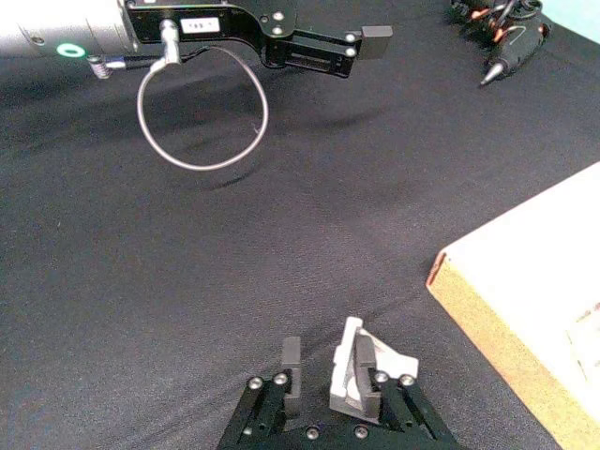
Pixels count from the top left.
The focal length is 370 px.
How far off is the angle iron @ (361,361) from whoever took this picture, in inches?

Estimated at 5.6 inches.

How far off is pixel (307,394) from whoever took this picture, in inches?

Estimated at 7.4 inches.

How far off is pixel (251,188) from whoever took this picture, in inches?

Estimated at 10.7 inches.

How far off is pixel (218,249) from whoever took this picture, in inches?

Estimated at 9.5 inches.

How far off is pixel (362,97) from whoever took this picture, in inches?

Estimated at 13.1 inches.

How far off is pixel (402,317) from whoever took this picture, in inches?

Estimated at 8.3 inches.

